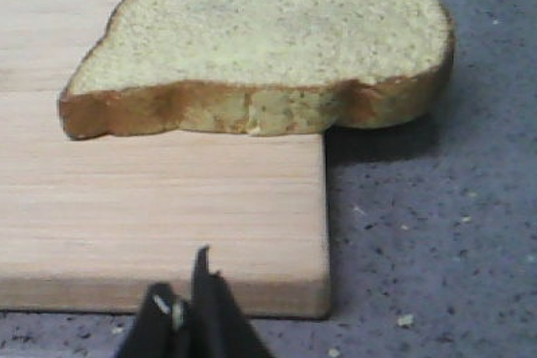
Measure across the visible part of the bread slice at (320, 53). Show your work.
True size ~ 13.8 cm
Edges: (85, 57), (453, 52)
Size in the image = sqrt((453 - 85)**2 + (57 - 52)**2) = 368 px
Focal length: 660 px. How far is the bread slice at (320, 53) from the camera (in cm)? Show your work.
Distance from the camera = focal length * true size / size in the image = 660 * 13.8 / 368 = 24.8 cm
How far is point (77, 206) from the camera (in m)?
0.215
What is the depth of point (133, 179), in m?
0.224
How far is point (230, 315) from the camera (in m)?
0.098
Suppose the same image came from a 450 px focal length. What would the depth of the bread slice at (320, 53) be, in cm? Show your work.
Distance from the camera = focal length * true size / size in the image = 450 * 13.8 / 368 = 16.9 cm
